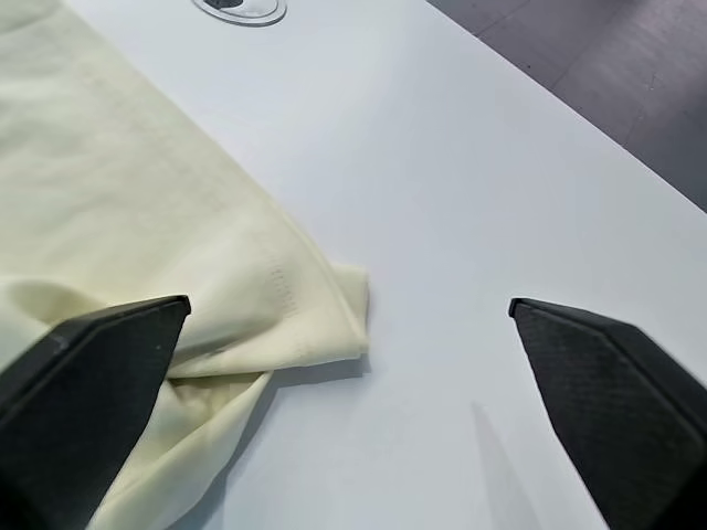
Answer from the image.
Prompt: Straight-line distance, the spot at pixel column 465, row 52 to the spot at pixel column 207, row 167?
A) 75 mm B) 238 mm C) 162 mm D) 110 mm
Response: B) 238 mm

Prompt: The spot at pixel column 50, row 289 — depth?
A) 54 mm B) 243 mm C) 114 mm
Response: C) 114 mm

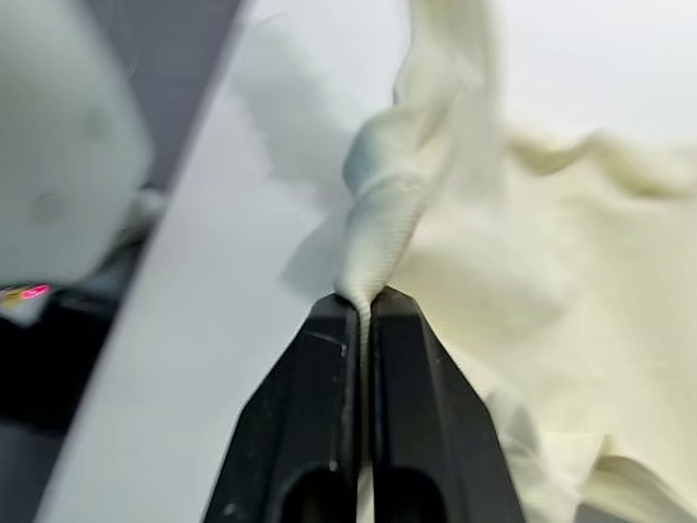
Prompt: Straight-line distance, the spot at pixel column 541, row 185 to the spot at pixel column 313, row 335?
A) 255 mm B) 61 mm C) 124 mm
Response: A) 255 mm

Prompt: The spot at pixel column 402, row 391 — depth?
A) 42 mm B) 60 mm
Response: B) 60 mm

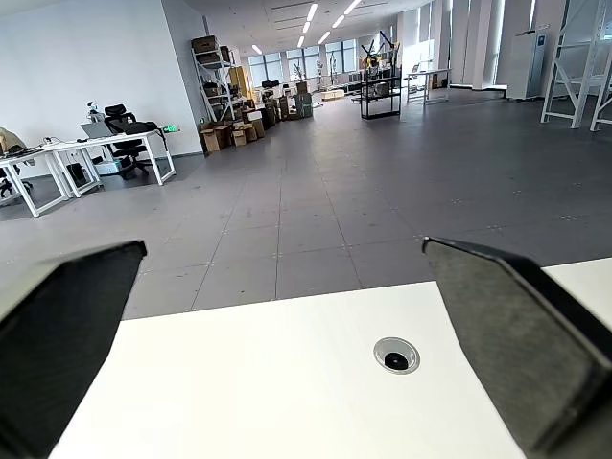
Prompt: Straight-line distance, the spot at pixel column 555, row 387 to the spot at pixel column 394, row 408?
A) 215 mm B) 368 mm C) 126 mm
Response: B) 368 mm

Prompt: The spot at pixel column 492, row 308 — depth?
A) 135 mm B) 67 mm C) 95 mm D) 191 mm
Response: B) 67 mm

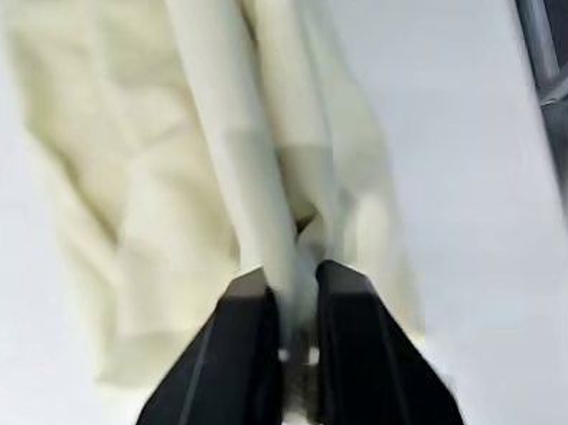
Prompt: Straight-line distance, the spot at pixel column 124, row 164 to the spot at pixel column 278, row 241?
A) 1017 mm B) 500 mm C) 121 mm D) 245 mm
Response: C) 121 mm

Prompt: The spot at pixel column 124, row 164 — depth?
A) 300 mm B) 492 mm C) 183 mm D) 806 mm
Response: C) 183 mm

